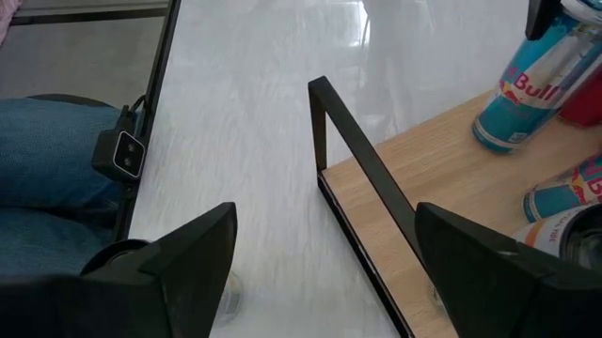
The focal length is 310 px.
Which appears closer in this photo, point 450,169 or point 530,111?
point 530,111

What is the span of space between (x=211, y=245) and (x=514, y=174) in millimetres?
297

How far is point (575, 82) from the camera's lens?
21.1 centimetres

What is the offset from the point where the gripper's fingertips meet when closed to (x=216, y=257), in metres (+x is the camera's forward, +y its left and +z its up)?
(-0.024, 0.033, -0.006)

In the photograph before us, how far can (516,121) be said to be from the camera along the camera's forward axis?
10.02 inches

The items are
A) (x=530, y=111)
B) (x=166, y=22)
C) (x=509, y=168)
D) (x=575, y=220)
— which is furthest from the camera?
(x=166, y=22)

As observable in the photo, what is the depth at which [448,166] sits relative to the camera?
28.7 cm

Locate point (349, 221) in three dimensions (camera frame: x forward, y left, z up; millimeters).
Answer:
(277, -45, -47)

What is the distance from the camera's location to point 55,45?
169.6 centimetres

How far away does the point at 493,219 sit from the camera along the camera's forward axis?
0.867ft

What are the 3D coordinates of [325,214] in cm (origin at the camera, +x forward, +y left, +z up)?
(32.8, -2.9, -4.9)

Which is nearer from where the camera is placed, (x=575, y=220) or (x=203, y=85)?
(x=575, y=220)

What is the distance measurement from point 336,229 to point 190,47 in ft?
1.09

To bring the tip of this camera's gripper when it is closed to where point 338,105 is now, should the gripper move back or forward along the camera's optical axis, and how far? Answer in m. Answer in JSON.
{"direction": "forward", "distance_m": 0.063}

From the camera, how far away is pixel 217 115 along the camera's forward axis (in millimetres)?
392

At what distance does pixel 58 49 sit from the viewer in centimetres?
168.2

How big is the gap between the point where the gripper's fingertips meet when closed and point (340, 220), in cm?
21.4

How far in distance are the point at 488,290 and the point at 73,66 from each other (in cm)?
205.8

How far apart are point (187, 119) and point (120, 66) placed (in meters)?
1.50

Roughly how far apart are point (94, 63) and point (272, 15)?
1.59 metres

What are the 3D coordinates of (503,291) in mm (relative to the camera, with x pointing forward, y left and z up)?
(71, -48, -29)

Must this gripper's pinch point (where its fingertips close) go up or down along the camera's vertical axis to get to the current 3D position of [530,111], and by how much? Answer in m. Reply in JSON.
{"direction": "up", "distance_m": 0.064}

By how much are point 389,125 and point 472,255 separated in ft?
0.99

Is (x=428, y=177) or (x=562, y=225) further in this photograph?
(x=428, y=177)

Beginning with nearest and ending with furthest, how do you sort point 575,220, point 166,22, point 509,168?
point 575,220, point 509,168, point 166,22

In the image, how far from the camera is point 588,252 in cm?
11.9

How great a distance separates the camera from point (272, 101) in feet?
1.29
